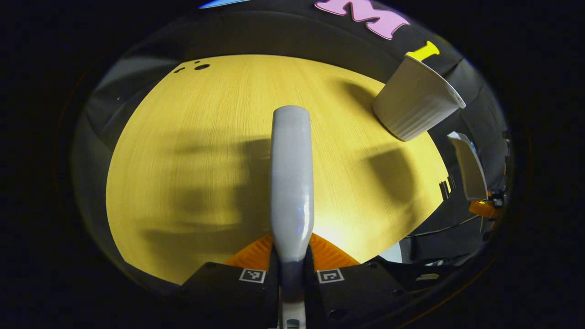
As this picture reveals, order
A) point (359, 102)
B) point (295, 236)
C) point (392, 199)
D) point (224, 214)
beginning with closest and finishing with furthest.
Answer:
point (295, 236) < point (224, 214) < point (392, 199) < point (359, 102)

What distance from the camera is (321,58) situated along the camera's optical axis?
438 millimetres

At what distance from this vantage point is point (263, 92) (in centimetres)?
28.9

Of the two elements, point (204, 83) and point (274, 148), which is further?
point (204, 83)

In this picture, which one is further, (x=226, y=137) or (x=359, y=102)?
(x=359, y=102)

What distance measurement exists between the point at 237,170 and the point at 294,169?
0.404 ft

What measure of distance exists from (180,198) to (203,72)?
40.0cm

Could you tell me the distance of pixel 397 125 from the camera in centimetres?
30.8

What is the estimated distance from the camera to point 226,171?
200mm

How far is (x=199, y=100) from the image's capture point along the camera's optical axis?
24.0cm

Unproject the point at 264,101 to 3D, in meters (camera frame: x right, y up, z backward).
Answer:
(-0.058, 0.157, -0.276)

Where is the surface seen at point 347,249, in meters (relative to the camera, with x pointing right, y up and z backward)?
(0.090, -0.151, -0.191)

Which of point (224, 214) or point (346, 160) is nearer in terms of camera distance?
point (224, 214)

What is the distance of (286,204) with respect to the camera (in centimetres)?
10.4

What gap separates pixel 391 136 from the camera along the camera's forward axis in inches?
13.39

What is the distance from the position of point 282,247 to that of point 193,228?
14.4 centimetres

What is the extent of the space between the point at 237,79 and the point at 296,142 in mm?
320

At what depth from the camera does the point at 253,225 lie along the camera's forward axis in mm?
179

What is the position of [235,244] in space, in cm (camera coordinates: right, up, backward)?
(-7.7, -11.9, -16.1)

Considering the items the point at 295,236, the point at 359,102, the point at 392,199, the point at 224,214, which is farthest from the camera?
the point at 359,102

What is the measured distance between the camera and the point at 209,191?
0.595ft

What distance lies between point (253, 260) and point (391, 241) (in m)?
0.283

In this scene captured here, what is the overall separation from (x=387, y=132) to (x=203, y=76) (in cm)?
55.8
